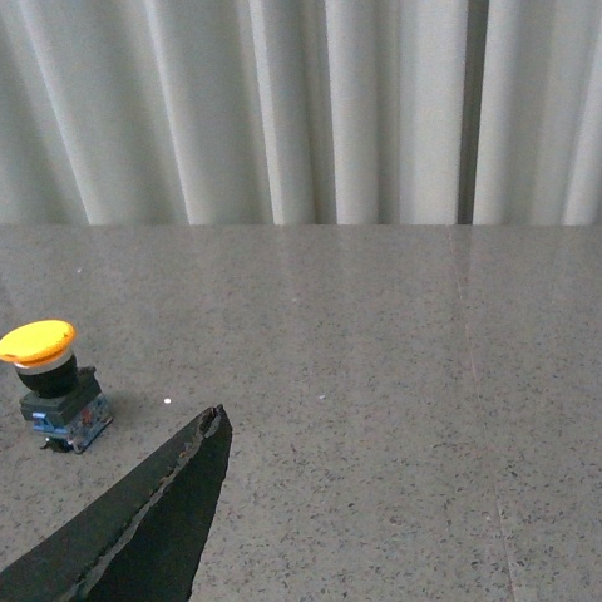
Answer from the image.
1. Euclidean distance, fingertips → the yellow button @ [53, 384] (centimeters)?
26.9 centimetres
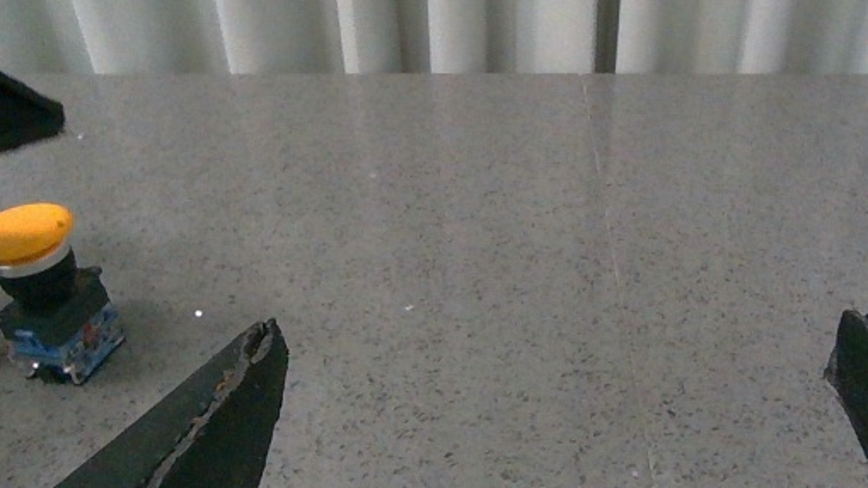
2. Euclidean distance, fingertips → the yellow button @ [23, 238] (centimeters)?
26.5 centimetres
